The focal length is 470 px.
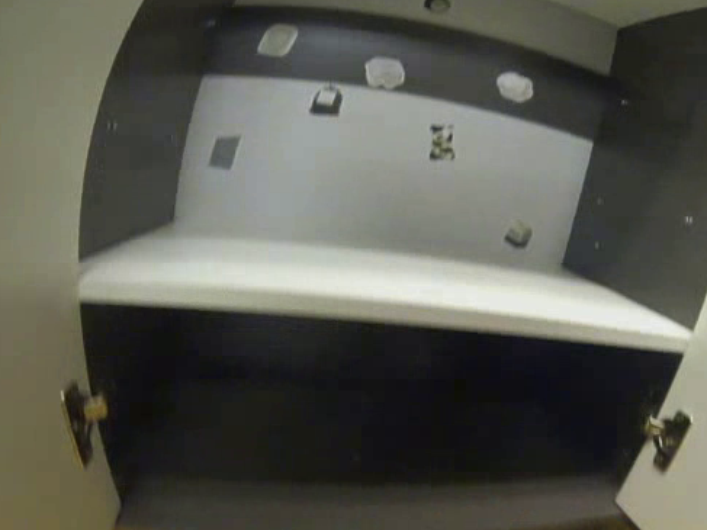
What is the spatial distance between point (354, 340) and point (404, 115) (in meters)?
0.30

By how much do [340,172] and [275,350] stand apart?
0.786 feet

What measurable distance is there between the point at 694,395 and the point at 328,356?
37.7 cm

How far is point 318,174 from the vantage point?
532 millimetres

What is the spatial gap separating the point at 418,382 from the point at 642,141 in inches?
16.09

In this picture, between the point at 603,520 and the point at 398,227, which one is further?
the point at 398,227

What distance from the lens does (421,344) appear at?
0.53 m

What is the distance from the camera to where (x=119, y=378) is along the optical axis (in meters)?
0.32

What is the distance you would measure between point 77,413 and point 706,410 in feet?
1.35

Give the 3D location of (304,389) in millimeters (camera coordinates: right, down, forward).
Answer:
(-54, 143, 465)

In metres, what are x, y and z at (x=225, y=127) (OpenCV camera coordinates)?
(-0.152, -0.187, 0.509)

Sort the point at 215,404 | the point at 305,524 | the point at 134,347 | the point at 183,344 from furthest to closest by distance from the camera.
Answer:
the point at 183,344 → the point at 215,404 → the point at 134,347 → the point at 305,524

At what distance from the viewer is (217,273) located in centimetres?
27.6

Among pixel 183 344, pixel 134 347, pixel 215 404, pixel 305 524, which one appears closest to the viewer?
pixel 305 524

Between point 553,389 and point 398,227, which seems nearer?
point 553,389

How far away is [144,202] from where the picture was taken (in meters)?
0.40

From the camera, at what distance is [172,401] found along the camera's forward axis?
1.358 ft

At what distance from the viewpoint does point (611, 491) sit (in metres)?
0.31

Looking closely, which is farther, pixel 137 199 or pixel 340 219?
pixel 340 219

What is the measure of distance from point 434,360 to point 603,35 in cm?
55.7

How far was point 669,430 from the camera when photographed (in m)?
0.27

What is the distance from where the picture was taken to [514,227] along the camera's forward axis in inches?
22.13

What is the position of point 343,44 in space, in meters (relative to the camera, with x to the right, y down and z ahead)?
(-0.028, -0.300, 0.496)
